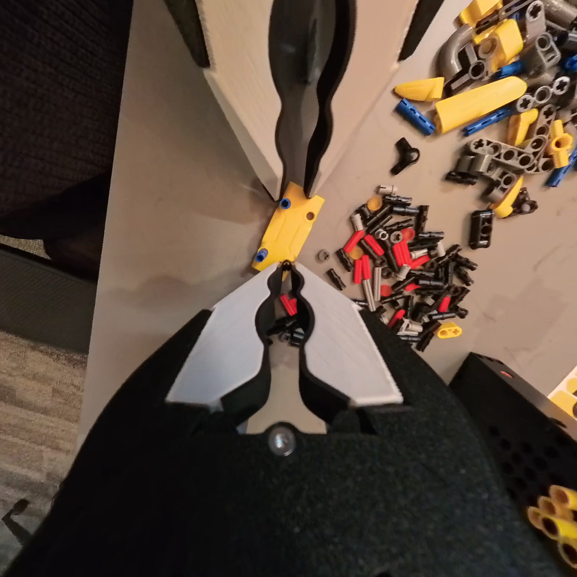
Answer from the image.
shallower of pixel (324, 139) and pixel (544, 419): pixel (324, 139)
measured depth of pixel (489, 397): 15cm
distance from pixel (35, 120) to pixel (51, 272): 17cm
more remote of pixel (513, 276) and pixel (51, 272): pixel (51, 272)
